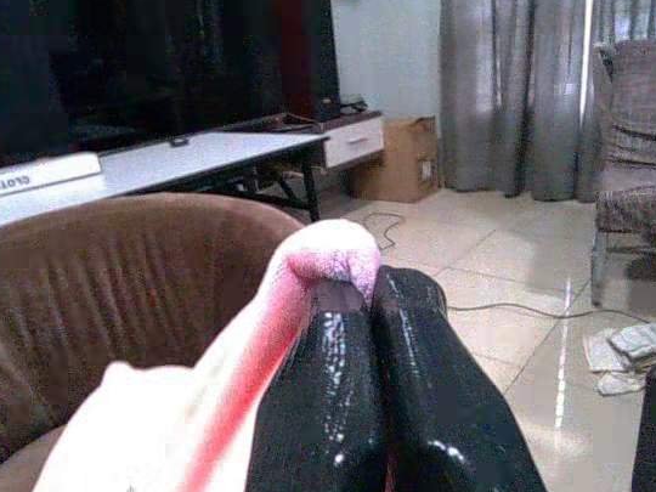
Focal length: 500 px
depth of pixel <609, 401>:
1275mm
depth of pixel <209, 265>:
919mm
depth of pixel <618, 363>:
1379mm
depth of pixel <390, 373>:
69mm
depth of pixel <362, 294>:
90mm
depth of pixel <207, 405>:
106mm
